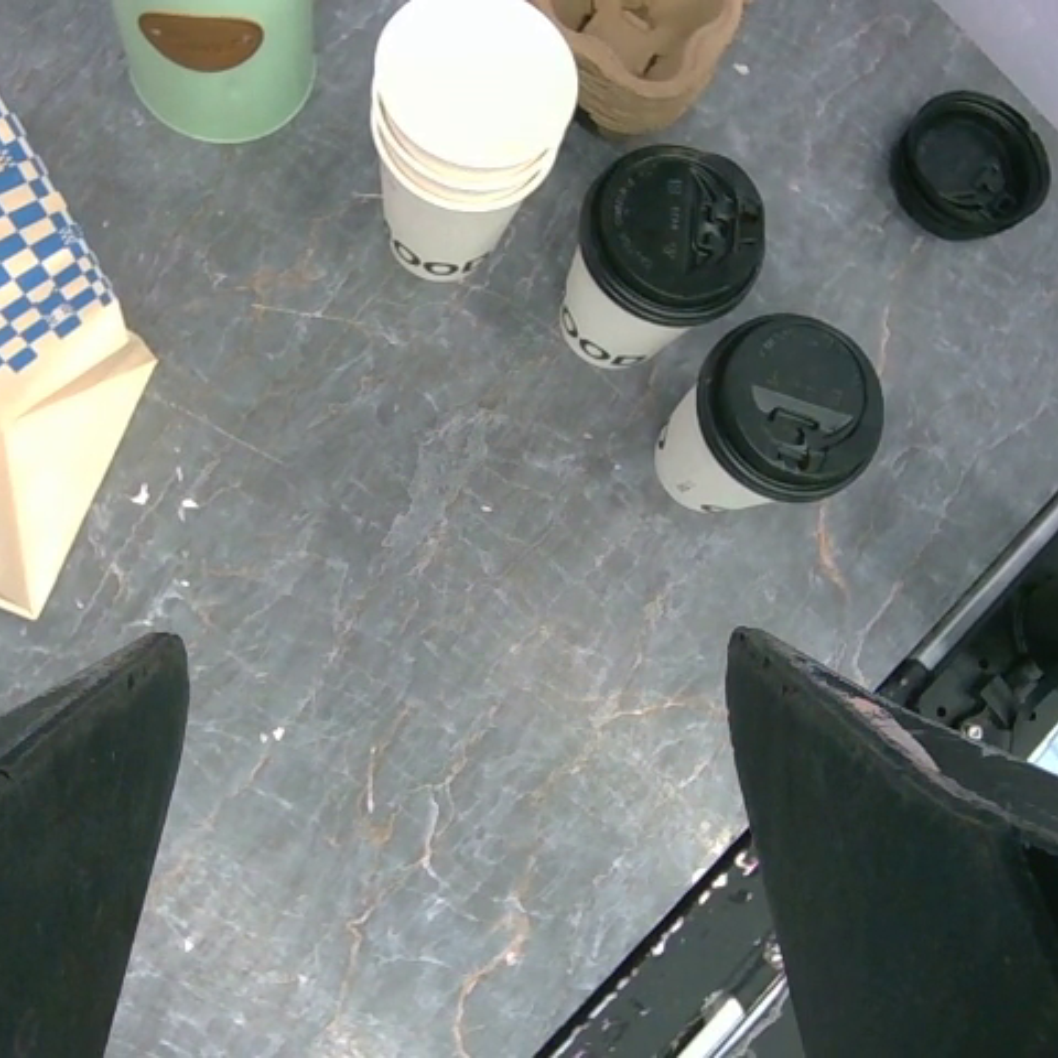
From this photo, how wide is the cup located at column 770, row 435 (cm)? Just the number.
10.0
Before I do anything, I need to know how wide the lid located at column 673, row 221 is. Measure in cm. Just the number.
8.6
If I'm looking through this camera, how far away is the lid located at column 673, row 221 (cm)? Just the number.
44.0
